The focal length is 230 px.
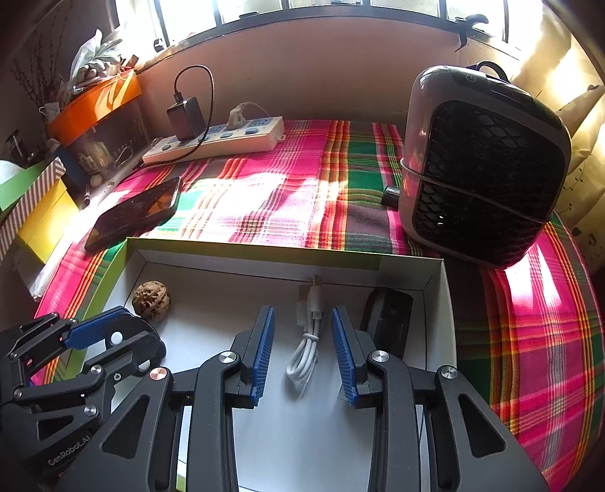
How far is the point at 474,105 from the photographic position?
7.3cm

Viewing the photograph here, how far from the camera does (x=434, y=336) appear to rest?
10.8 cm

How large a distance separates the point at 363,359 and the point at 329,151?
25.4cm

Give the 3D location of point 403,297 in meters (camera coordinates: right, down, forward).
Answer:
(0.057, 0.024, 0.119)

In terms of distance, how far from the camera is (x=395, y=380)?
0.064 m

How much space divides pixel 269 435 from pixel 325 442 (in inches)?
1.21

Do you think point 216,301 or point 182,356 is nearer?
point 182,356

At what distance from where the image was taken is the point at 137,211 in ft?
0.750

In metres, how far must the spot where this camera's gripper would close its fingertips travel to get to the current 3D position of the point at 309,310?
0.006

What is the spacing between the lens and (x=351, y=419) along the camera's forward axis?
0.100 metres

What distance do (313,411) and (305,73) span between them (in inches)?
17.97

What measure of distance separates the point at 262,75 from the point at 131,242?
0.372 metres

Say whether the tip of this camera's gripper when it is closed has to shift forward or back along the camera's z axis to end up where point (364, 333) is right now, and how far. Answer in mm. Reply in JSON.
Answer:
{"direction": "back", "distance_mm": 37}

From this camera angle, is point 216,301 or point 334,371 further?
point 216,301

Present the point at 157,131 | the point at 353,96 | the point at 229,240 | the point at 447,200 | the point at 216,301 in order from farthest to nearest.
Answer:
the point at 157,131
the point at 353,96
the point at 229,240
the point at 216,301
the point at 447,200

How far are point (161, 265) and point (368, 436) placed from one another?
0.660 ft

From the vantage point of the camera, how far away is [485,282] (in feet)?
0.444

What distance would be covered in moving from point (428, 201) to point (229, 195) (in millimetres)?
189

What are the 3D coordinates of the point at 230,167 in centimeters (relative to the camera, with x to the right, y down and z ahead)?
(-8.9, -11.0, 27.2)

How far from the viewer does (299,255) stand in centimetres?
13.3

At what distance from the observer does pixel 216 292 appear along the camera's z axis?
15.8cm

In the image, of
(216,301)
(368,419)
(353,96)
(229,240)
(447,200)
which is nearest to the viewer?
(368,419)

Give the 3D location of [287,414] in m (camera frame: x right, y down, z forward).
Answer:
(-0.007, 0.088, 0.106)

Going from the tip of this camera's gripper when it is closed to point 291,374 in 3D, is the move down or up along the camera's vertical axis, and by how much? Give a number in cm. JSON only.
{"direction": "down", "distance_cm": 2.9}

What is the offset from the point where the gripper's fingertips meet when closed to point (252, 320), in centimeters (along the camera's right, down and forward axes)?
(-3.2, 0.6, 1.3)

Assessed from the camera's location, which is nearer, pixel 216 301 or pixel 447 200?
pixel 447 200

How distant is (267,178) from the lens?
0.787 ft
